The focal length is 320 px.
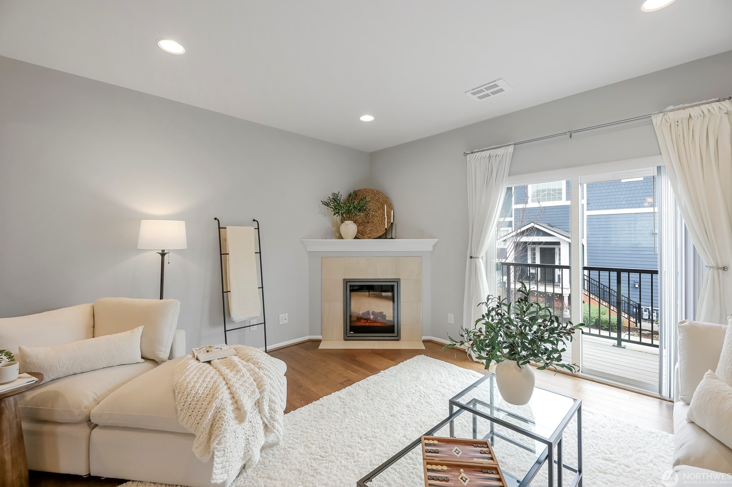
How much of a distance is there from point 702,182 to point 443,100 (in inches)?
78.4

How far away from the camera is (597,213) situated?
9.26 feet

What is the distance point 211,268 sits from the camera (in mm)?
3250

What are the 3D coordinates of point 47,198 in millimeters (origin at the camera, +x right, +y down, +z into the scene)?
(-2360, -335, 2404)

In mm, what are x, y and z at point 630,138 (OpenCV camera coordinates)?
(2121, -842, 2577)

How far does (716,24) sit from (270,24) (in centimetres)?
267

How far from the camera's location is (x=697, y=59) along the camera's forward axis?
90.4 inches

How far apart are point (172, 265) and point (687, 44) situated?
427 cm

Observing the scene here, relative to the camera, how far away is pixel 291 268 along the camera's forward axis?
12.8 ft

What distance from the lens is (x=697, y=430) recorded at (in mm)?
1320

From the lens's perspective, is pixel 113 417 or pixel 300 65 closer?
pixel 113 417

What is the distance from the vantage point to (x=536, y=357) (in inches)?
61.7

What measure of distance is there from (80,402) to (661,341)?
3.89m

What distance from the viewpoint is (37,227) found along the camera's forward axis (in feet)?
7.78

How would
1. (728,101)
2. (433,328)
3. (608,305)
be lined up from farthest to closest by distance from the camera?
(433,328), (608,305), (728,101)

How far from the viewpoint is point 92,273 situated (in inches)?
102

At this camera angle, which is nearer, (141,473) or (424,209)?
(141,473)

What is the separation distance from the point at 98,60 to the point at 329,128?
2.03 metres

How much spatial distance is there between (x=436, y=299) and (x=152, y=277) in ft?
9.91

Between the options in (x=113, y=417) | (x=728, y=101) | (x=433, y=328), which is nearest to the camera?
(x=113, y=417)

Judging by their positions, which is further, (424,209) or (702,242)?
(424,209)

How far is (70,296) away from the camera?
8.20ft

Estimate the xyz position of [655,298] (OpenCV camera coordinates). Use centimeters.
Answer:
(237, 45, 262)
